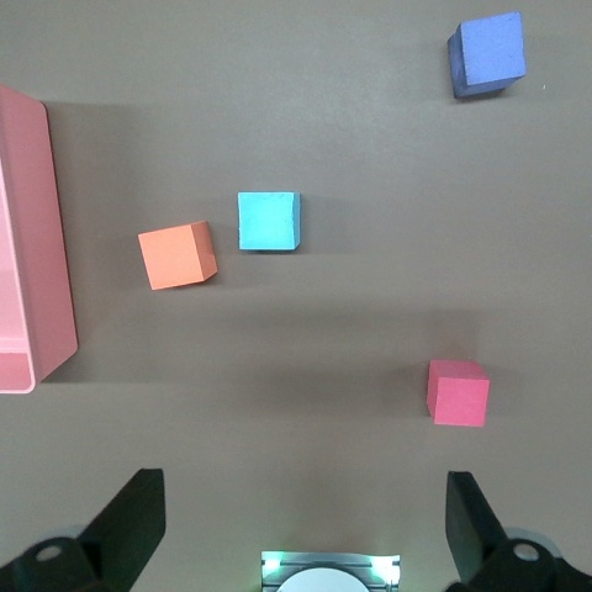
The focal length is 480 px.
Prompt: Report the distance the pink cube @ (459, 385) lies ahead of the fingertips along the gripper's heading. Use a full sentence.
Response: Looking down the gripper's axis, the fingertips are behind the pink cube @ (459, 385) by 14.8 inches.

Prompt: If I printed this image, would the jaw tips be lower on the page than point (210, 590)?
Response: No.

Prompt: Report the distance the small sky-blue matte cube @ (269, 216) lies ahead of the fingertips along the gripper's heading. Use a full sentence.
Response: Looking down the gripper's axis, the fingertips are behind the small sky-blue matte cube @ (269, 216) by 13.7 inches.

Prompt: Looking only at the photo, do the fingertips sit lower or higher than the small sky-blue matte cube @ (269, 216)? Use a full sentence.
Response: The fingertips are lower in the photo.

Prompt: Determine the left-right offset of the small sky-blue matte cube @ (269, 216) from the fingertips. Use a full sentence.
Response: The left-right offset of the small sky-blue matte cube @ (269, 216) with respect to the end effector is 2.4 inches left.

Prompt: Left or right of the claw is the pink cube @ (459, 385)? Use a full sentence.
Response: With respect to the fingers, the pink cube @ (459, 385) is located on the right.

